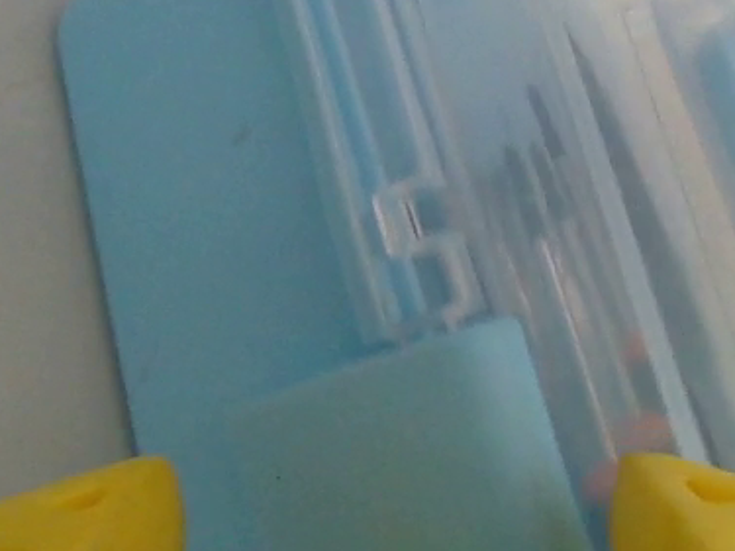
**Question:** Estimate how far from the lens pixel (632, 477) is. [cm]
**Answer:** 8.8

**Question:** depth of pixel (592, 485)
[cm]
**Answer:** 10.2

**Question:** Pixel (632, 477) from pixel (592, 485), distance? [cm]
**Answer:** 1.5

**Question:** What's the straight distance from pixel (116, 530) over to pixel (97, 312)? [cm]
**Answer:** 8.1

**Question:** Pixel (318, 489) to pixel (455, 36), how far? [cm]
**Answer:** 6.8

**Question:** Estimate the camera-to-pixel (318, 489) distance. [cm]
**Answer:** 11.1

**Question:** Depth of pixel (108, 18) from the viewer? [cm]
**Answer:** 14.3

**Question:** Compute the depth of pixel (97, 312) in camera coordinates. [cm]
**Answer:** 15.2

